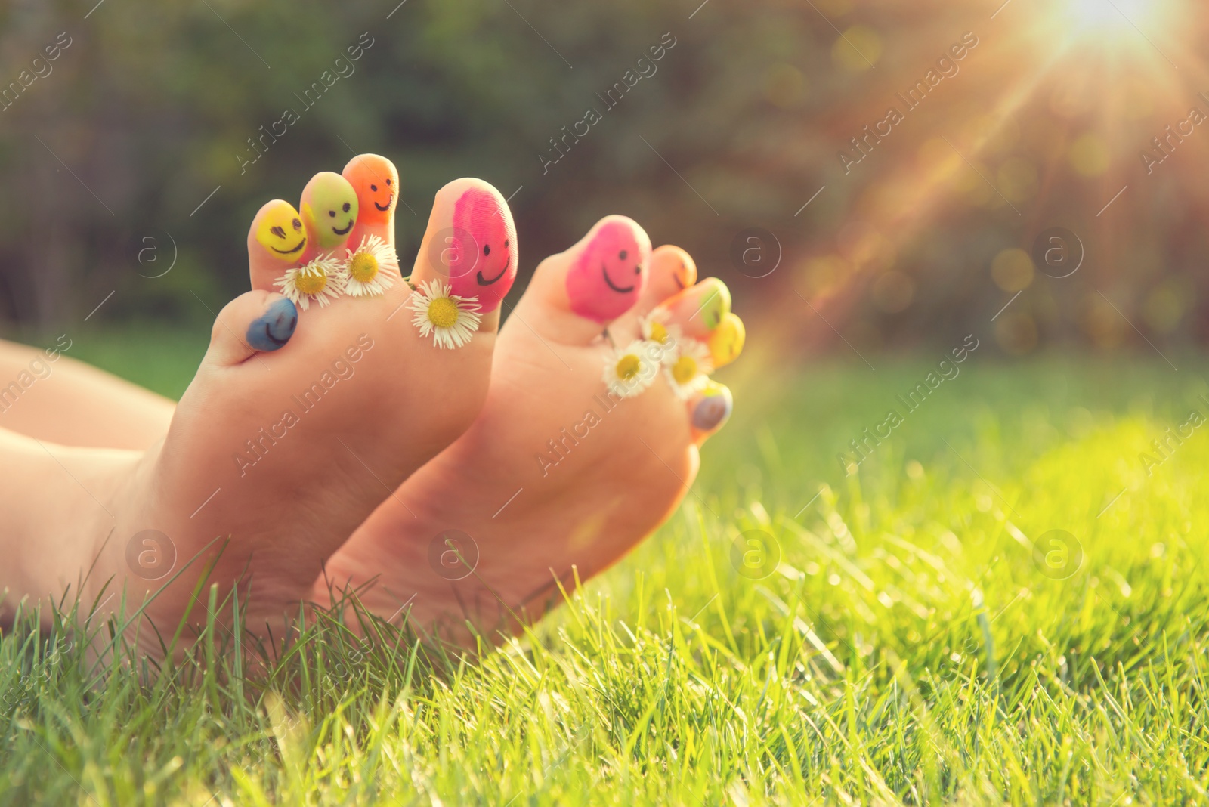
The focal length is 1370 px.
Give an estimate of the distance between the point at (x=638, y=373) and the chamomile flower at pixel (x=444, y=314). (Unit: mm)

87 mm

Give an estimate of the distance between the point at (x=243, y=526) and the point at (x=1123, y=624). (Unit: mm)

312 mm

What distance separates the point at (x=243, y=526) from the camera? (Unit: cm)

44.1 cm

